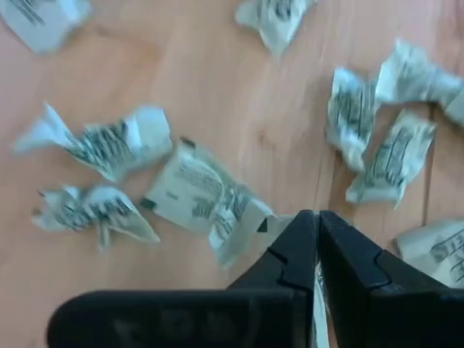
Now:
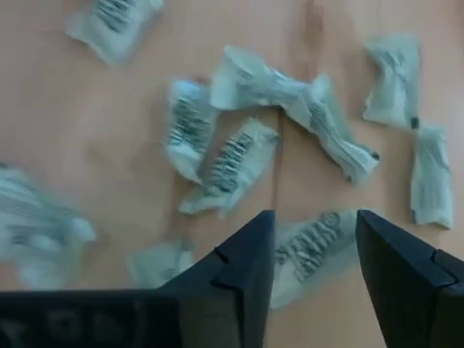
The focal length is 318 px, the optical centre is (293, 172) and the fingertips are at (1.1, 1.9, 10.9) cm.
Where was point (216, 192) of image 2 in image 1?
[382, 184]
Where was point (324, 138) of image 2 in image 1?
out of view
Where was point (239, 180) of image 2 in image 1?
[402, 173]
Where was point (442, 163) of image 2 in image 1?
out of view
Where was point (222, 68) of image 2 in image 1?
[389, 60]
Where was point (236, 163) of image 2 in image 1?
[398, 156]
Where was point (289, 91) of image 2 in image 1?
[450, 87]
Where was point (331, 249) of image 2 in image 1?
out of view
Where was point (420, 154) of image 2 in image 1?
out of view
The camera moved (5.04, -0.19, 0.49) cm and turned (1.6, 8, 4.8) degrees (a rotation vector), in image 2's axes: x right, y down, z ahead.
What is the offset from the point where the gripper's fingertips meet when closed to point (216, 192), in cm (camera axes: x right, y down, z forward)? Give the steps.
Same point in image 1: (382, 184)
Lens distortion: small
Without the rotation = (382, 184) rotated by (-1.6, -8, -4.8) degrees = (337, 187)
Parallax in x = 337 - 216 = 121 px
Pixels from centre = 337 - 293 = 44 px
Depth = (focal length * move right - pixels from centre * move ahead) / parallax = (318 * 5.04 - 44 * 0.49) / 121 = (1602.72 - 21.56) / 121 = 1581.16 / 121 = 13.1 cm
Right of the camera = (x - centre x) * depth / focal length = (216 - 293) * 13.1 / 318 = -3.2 cm
Down from the camera = (y - centre y) * depth / focal length = (192 - 172) * 13.1 / 318 = 0.8 cm
Offset = (right, down, depth) - fingertips = (-3.2, 0.8, 13.1) - (1.1, 1.9, 10.9) = (-4.3, -1.1, 2.2) cm
Between the fingers? no
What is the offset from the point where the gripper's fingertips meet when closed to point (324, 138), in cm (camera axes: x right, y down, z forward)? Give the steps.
Same point in image 1: out of view, so can't triangulate
Depth by eye: about 15.1 cm
Right of the camera = (x - centre x) * depth / focal length = (324 - 293) * 15.1 / 318 = 1.5 cm
Down from the camera = (y - centre y) * depth / focal length = (138 - 172) * 15.1 / 318 = -1.6 cm
Offset = (right, down, depth) - fingertips = (1.5, -1.6, 15.1) - (1.1, 1.9, 10.9) = (0.4, -3.5, 4.2) cm
Between the fingers? no
